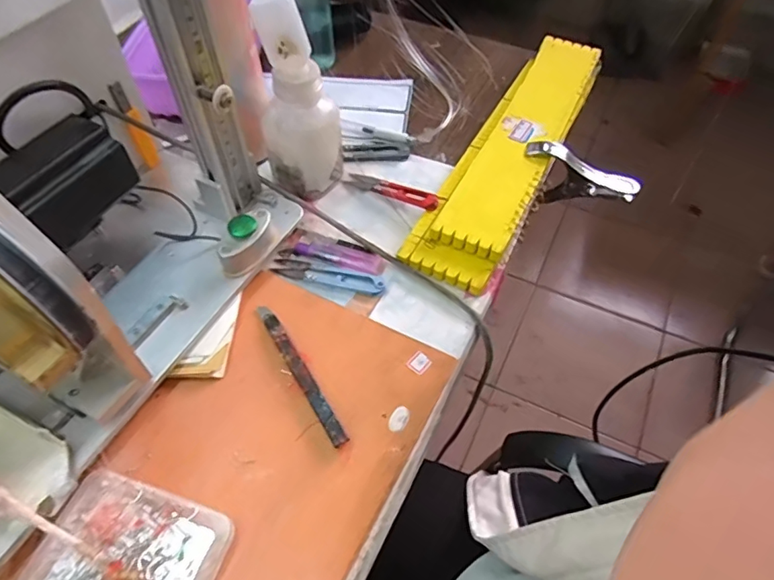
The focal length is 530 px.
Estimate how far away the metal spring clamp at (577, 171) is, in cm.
53.7
